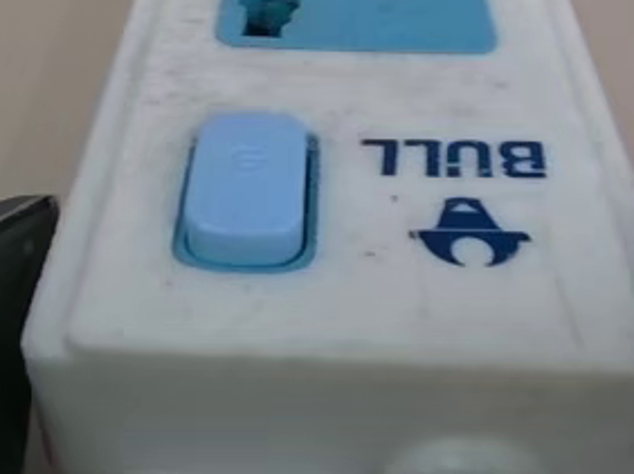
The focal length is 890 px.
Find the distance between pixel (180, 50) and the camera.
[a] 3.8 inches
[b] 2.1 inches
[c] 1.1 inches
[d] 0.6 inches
a
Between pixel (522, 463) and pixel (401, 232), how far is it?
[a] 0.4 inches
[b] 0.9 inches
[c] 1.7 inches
b
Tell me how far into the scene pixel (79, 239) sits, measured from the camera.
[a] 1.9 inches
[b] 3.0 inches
b
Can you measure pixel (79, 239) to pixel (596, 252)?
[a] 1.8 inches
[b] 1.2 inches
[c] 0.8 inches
a
